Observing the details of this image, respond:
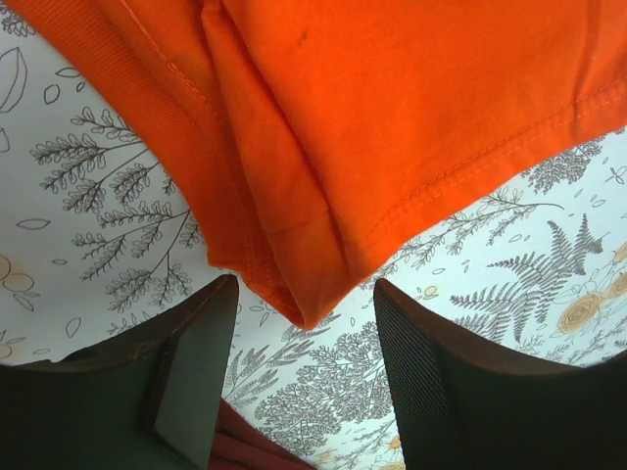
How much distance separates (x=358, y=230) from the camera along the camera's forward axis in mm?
134

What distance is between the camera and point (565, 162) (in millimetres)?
203

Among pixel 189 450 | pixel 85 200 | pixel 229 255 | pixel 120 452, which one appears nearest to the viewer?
pixel 120 452

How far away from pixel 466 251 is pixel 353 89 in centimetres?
13.3

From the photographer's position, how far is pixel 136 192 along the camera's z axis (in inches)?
5.55

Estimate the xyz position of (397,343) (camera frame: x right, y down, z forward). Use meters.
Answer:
(0.026, 0.030, 0.108)

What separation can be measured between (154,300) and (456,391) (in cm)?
13.8

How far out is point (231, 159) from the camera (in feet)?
0.440

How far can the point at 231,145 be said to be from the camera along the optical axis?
131 millimetres

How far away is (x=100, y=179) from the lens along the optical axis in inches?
5.29

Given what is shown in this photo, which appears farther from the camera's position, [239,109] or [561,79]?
[561,79]

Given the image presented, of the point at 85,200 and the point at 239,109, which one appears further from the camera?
the point at 85,200

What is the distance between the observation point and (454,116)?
5.41 inches

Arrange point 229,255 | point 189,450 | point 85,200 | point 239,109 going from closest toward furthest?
point 189,450 < point 239,109 < point 85,200 < point 229,255

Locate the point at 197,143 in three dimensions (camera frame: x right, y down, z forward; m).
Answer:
(-0.038, -0.033, 0.134)

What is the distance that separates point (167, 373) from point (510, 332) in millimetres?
271

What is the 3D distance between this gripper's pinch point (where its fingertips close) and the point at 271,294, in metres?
0.026

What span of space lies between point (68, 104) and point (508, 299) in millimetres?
263

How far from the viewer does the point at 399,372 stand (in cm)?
10.6

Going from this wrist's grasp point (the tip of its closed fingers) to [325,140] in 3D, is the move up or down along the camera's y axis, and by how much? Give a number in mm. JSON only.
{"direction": "up", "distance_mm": 48}

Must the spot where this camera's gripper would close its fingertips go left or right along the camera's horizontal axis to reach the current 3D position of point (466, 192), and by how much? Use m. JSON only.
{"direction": "right", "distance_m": 0.065}

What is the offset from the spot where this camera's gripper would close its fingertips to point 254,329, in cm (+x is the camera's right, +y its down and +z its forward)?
(-2.5, 2.8, 4.6)

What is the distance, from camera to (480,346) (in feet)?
0.269

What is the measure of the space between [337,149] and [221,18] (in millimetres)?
49

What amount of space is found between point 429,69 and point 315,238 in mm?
69

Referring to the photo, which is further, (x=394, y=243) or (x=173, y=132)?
(x=394, y=243)

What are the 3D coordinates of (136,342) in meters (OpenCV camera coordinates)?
(-0.037, 0.023, 0.083)
